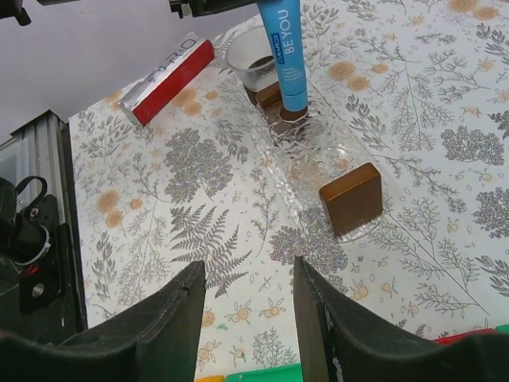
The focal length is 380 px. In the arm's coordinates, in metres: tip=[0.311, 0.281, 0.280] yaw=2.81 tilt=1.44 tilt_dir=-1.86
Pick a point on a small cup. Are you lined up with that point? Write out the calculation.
Small cup: pixel (248, 57)
Going straight down, the gripper lands at: (333, 380)
Offset right in the image ≈ -0.056 m
Offset up in the image ≈ 0.393 m
Image right, in the arm's axes = (cos(yaw), sin(yaw)) = (cos(2.81), sin(2.81)) = (-0.946, 0.326)
Image up, in the arm's axes = (-sin(yaw), cos(yaw)) = (-0.326, -0.946)
Move = offset right × image right + offset up × image up = -0.056 × (-0.946, 0.326) + 0.393 × (-0.326, -0.946) = (-0.075, -0.390) m
Target = tip + move = (0.311, 0.281) + (-0.075, -0.390) = (0.236, -0.109) m
Length of the move = √((-0.075)² + (-0.390)²) = 0.397 m
Lined up (within 0.02 m)? 0.397 ≥ 0.02, so no
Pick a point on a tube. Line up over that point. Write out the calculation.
Tube: pixel (281, 13)
Going straight down, the gripper lands at: (333, 380)
Offset right in the image ≈ 0.010 m (as if seen from straight overhead; perspective puts the point's pixel left of the landing spot)
Offset up in the image ≈ 0.284 m
Image right, in the arm's axes = (cos(yaw), sin(yaw)) = (cos(2.81), sin(2.81)) = (-0.946, 0.326)
Image up, in the arm's axes = (-sin(yaw), cos(yaw)) = (-0.326, -0.946)
Move = offset right × image right + offset up × image up = 0.010 × (-0.946, 0.326) + 0.284 × (-0.326, -0.946) = (-0.102, -0.265) m
Target = tip + move = (0.311, 0.281) + (-0.102, -0.265) = (0.209, 0.016) m
Length of the move = √((-0.102)² + (-0.265)²) = 0.284 m
Lined up before the move (within 0.02 m)? 0.284 ≥ 0.02, so no
